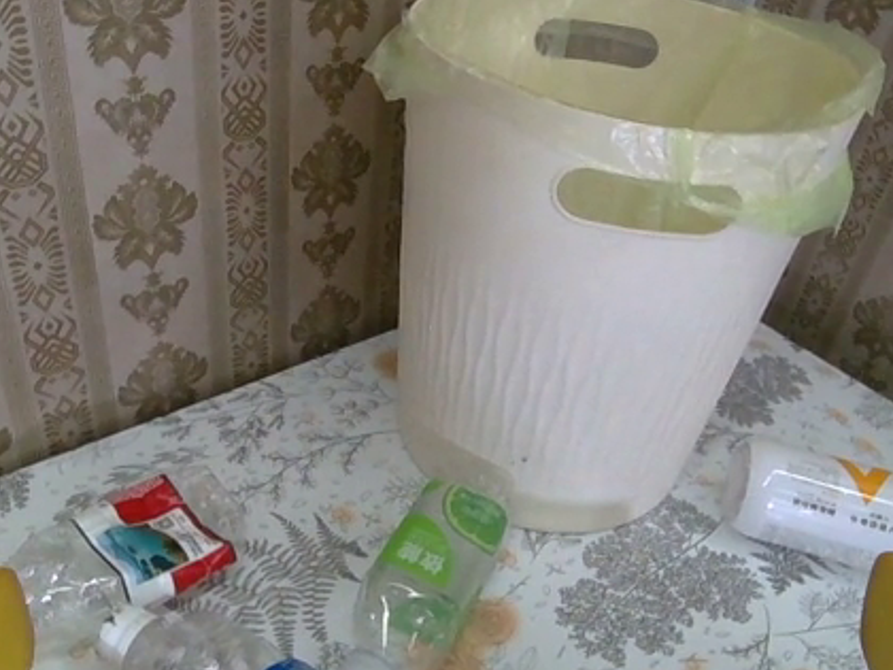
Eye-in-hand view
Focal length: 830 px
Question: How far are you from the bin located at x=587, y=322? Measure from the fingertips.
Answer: The gap between the jaw tips and the bin is about 36.8 centimetres.

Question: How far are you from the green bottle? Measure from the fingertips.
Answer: The gap between the jaw tips and the green bottle is about 38.2 centimetres.

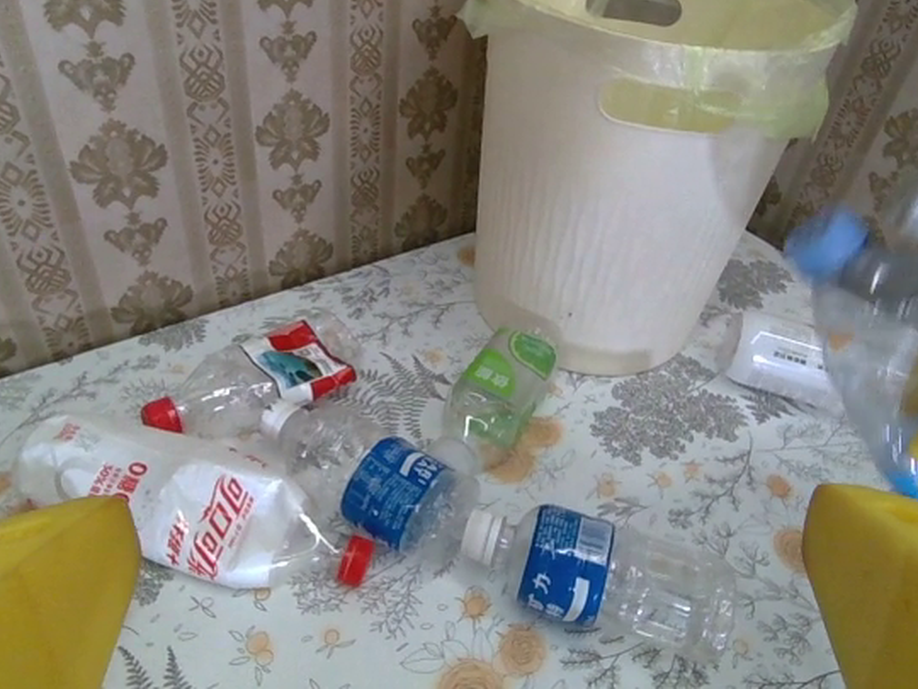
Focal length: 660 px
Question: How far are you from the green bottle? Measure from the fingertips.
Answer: The gap between the jaw tips and the green bottle is about 40.6 centimetres.

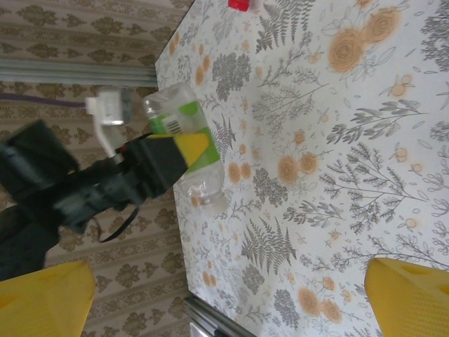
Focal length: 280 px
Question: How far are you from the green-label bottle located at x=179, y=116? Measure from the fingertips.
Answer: The gap between the jaw tips and the green-label bottle located at x=179, y=116 is about 22.6 centimetres.

